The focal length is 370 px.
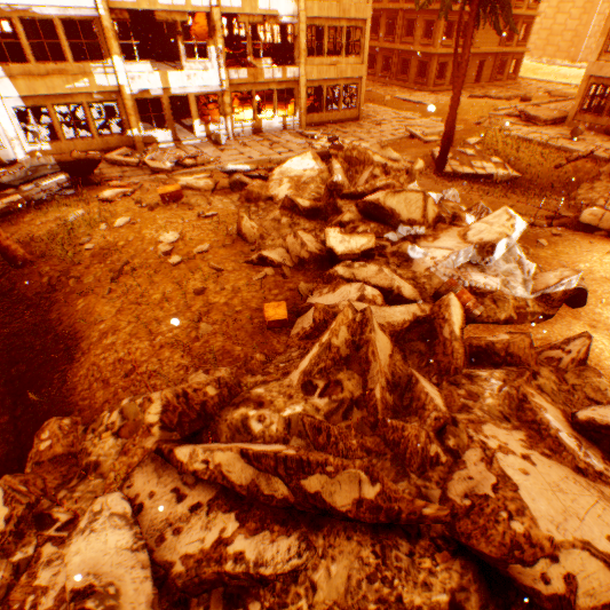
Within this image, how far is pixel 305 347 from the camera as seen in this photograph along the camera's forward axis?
584cm

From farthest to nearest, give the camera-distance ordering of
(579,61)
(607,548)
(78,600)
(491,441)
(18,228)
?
(579,61), (18,228), (491,441), (607,548), (78,600)

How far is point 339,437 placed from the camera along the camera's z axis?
12.6 ft

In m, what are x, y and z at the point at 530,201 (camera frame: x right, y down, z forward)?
(9.38, -4.25, 14.71)

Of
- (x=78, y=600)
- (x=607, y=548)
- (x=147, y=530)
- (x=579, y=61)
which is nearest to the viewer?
(x=78, y=600)

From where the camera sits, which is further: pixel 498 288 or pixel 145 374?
pixel 498 288

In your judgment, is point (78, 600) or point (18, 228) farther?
point (18, 228)

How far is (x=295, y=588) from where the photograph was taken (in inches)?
119

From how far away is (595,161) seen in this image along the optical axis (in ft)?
56.8

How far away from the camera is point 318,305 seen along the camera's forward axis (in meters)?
5.76

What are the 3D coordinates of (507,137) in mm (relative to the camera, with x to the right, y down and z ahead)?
(11421, -9348, 20093)

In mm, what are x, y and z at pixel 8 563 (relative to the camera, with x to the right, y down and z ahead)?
(-3171, 2792, 4088)

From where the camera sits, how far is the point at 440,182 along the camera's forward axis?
1602 cm

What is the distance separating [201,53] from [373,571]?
35082 mm

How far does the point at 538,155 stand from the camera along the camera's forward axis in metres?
18.1

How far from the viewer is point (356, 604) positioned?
2.82 metres

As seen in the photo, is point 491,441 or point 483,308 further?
point 483,308

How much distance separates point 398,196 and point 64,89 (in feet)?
54.5

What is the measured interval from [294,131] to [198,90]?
6197mm

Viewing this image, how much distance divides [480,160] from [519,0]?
36.9 m

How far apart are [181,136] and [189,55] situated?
5.80m

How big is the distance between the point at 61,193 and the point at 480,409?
16.0m

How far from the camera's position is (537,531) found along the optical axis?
2.68m
